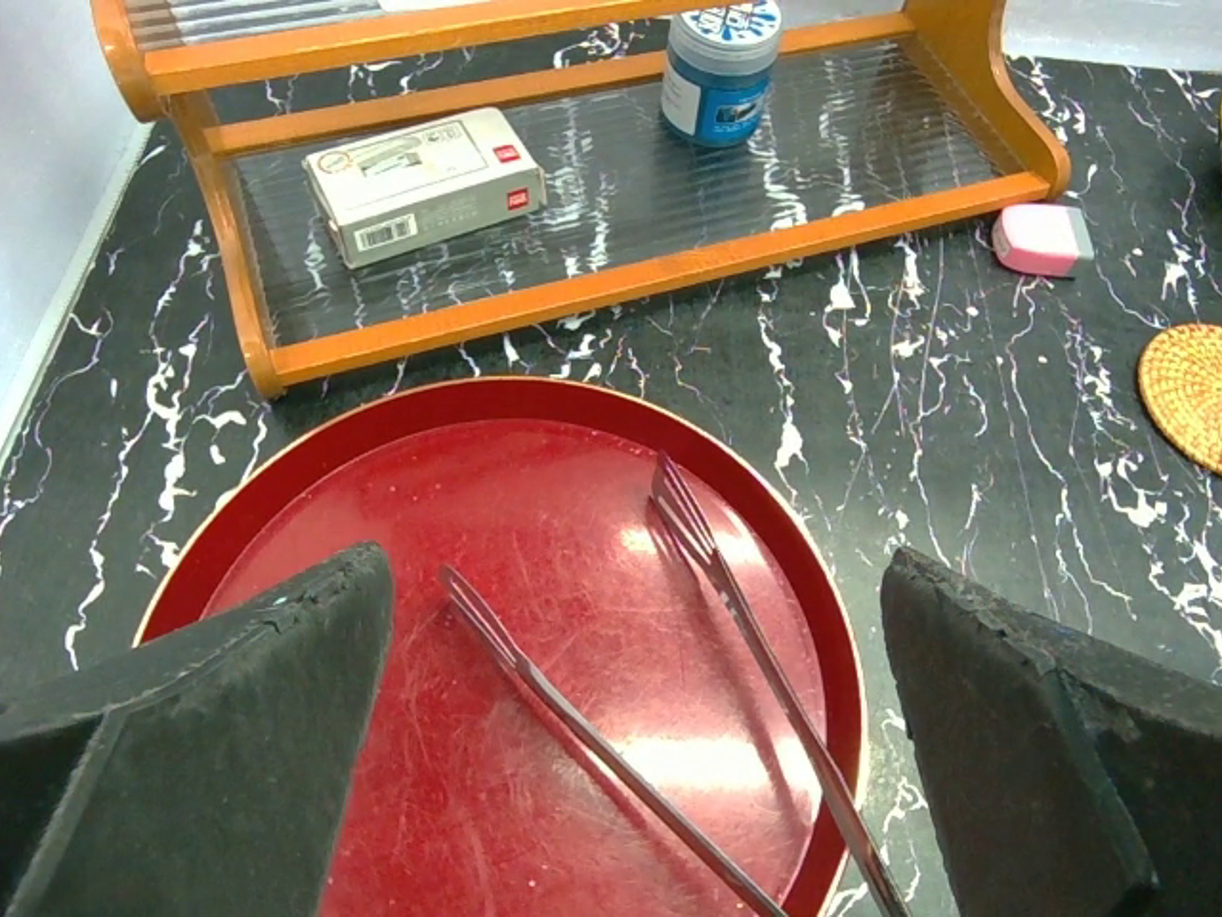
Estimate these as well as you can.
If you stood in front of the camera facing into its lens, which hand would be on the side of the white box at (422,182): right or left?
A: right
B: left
A
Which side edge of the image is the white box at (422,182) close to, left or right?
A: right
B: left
B
